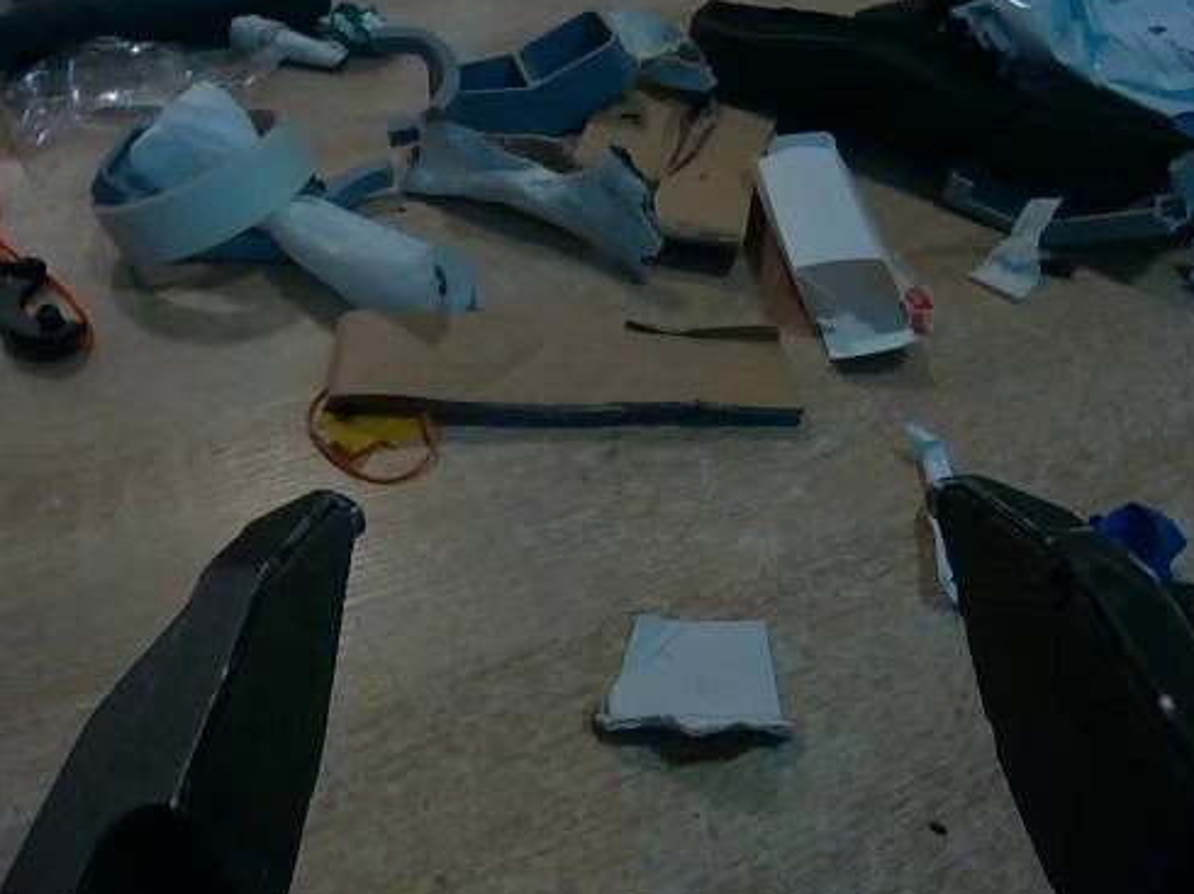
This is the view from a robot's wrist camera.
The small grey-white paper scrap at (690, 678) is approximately 0.04 m in width.
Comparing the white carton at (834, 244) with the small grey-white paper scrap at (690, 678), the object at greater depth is the white carton.
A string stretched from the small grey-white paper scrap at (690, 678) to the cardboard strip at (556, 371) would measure 0.11 m.
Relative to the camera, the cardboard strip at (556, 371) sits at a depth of 0.31 m.
